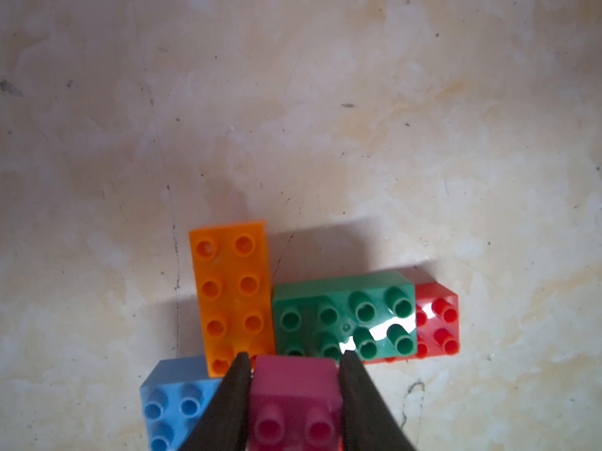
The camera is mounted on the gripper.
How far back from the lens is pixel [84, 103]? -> Close to 13.1 centimetres.
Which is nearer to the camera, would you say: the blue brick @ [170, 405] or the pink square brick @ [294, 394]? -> The closer one is the pink square brick.
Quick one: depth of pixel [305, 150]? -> Somewhere near 14.0 centimetres.
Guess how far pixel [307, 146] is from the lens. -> Maybe 14.0 centimetres.
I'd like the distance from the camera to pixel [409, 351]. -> Roughly 11.3 centimetres.
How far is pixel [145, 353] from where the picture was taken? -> Maybe 15.0 centimetres.
